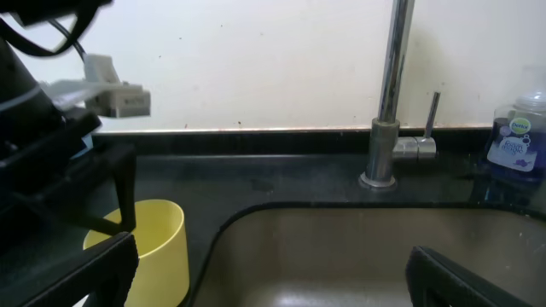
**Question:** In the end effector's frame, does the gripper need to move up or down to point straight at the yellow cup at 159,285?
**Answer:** It's down in the gripper's frame.

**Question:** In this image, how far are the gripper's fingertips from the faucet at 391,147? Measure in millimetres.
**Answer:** 346 millimetres.

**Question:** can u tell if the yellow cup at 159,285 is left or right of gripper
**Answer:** left

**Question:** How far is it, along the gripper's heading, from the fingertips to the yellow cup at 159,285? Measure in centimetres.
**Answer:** Estimated 7.8 centimetres.

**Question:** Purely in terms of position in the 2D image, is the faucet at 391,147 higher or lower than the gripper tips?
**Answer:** In the 2D image, the faucet at 391,147 appears higher than the gripper tips.

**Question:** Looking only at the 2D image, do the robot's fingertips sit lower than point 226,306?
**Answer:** No.

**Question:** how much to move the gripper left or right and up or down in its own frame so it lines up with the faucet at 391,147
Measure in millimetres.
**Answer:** Go 164 millimetres to the right and 101 millimetres down.

